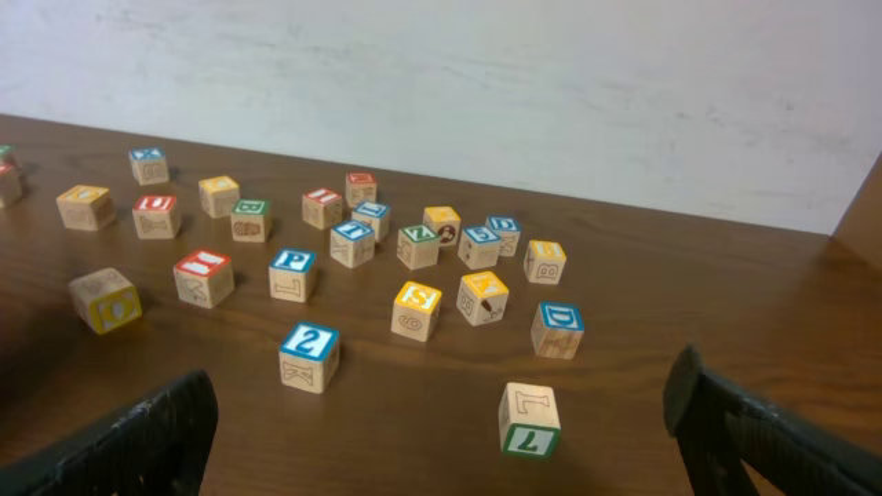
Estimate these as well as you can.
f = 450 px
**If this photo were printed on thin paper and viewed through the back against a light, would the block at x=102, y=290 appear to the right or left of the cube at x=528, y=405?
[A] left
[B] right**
[B]

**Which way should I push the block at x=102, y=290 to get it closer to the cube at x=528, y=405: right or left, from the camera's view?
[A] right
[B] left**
[A]

